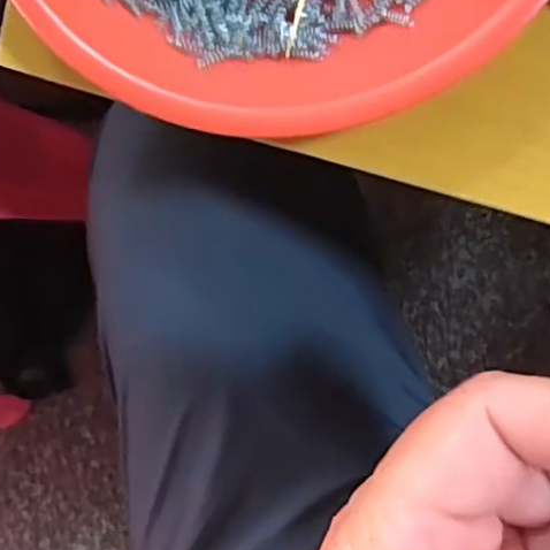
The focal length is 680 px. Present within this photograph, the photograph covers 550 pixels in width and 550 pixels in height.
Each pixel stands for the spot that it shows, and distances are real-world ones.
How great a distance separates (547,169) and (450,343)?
552mm

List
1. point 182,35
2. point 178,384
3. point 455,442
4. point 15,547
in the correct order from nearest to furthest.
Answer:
point 455,442, point 182,35, point 178,384, point 15,547

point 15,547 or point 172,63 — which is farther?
point 15,547

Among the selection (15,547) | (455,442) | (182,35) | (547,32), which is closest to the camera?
(455,442)

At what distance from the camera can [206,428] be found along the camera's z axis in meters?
0.306

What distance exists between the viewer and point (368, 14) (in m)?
0.214

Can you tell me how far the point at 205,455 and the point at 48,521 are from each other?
677mm

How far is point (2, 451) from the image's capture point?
0.880 m

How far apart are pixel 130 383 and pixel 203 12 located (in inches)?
7.03

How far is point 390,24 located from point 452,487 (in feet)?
0.479

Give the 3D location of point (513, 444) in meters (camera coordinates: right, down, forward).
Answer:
(0.045, 0.032, 0.120)

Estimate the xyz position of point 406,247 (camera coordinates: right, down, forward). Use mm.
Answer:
(147, -29, 745)

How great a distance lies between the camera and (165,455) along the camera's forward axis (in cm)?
32.1

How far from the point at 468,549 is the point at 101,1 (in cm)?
19.4

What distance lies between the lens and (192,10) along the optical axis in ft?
0.734

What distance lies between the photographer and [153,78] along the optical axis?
219mm

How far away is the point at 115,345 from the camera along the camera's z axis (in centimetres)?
33.8

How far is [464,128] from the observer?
8.37 inches

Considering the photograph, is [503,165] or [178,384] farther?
[178,384]

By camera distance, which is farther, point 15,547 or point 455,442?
point 15,547

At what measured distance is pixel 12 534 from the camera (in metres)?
0.891

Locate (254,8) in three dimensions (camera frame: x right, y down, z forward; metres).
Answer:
(-0.005, -0.082, 0.221)
